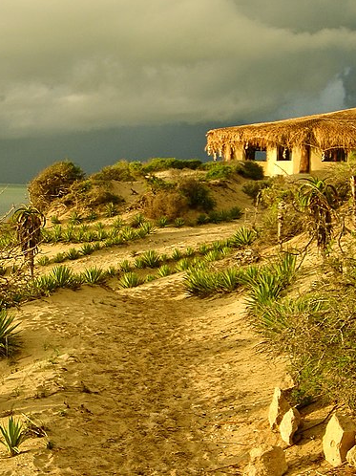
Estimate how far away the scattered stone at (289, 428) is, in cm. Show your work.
Endpoints: (295, 408), (283, 442)
Actual size ~ 32.1 cm
Apparent size = sqrt((295 - 283)**2 + (442 - 408)**2) = 36 px
Focal length ~ 530 px
Distance = focal length * actual size / apparent size = 530 * 32.1 / 36 = 472.6 cm
